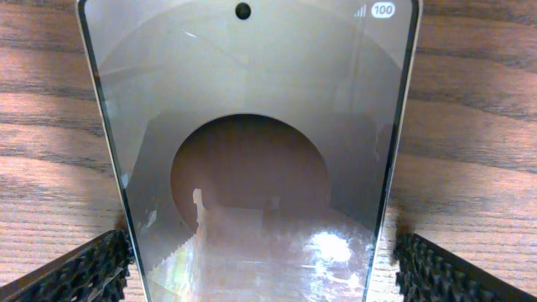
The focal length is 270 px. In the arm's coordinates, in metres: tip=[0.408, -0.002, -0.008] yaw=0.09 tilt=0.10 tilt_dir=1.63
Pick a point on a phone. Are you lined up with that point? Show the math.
Phone: pixel (252, 87)
Spot straight below the gripper: (268, 247)
Gap right in the picture ≈ -0.004 m
Gap up in the picture ≈ 0.056 m
Picture right, in the arm's axes = (cos(yaw), sin(yaw)) = (cos(0.09), sin(0.09)) = (0.996, 0.090)
Picture up, in the arm's axes = (-sin(yaw), cos(yaw)) = (-0.090, 0.996)
Move = gap right × picture right + gap up × picture up = -0.004 × (0.996, 0.090) + 0.056 × (-0.090, 0.996) = (-0.009, 0.055) m
New position = tip + move = (0.408, -0.002) + (-0.009, 0.055) = (0.399, 0.053) m
Length of the move = √((-0.009)² + 0.055²) = 0.056 m
Lined up (within 0.02 m)? 0.056 ≥ 0.02, so no
